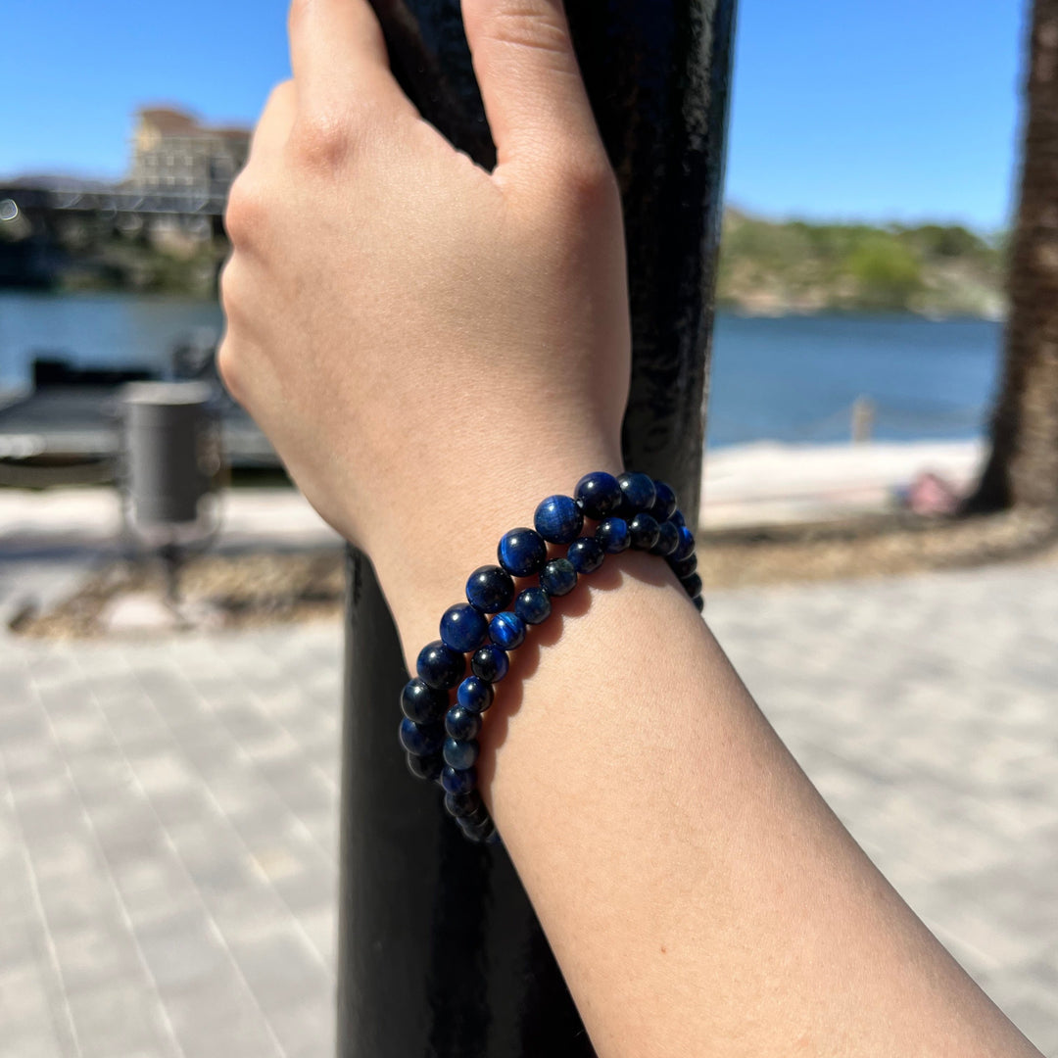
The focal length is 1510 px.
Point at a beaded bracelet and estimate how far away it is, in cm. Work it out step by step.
Position in the image: (507, 630)
Opposite edges: (409, 769), (645, 474)
Span in pixels = sqrt((645 - 409)**2 + (769 - 474)**2) = 378 px
True span ~ 6.7 cm
Distance from the camera = focal length * true span / span in pixels = 1510 * 6.7 / 378 = 26.8 cm
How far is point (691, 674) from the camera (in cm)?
25.4
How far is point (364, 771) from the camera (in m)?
0.361
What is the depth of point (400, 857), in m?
0.349
